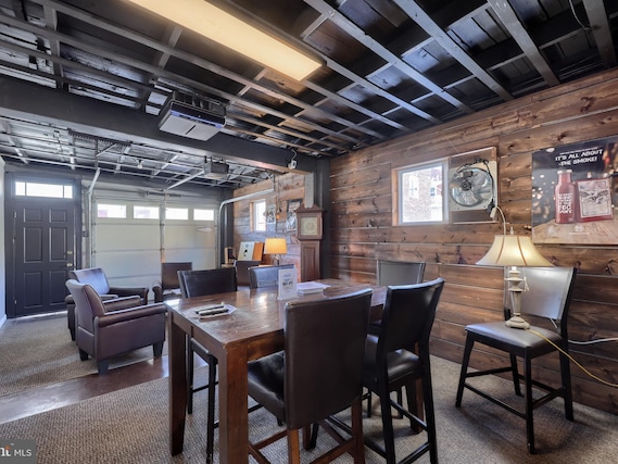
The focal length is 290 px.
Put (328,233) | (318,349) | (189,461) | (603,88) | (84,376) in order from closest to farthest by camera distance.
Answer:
(318,349) → (189,461) → (603,88) → (84,376) → (328,233)

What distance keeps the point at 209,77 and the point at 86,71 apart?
86cm

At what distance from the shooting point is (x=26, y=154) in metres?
4.65

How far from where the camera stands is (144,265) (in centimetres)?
664

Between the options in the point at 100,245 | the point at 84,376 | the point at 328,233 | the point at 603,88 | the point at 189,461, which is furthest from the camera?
the point at 100,245

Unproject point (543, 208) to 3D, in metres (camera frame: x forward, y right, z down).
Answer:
(2.53, 2.02, -0.21)

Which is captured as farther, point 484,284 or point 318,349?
point 484,284

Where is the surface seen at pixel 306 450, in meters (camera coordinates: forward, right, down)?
(1.85, -0.01, 1.37)

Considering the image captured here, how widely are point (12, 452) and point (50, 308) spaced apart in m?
4.53

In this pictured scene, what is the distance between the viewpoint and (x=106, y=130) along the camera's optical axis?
2797mm

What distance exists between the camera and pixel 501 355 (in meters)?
2.80

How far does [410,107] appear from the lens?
2.86 metres

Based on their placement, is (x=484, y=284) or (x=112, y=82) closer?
(x=112, y=82)

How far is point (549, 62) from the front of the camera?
7.60 feet

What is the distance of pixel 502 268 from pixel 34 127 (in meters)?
5.41

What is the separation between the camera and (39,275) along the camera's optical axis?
5214 millimetres

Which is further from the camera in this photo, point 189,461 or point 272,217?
point 272,217

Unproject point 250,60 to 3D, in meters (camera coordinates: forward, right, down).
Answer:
(2.08, -0.41, -1.21)

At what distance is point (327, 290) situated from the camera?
2371mm

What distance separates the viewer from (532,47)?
1.99 metres

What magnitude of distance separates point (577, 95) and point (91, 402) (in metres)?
4.67

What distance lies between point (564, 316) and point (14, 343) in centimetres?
589

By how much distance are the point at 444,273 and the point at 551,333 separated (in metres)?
1.15
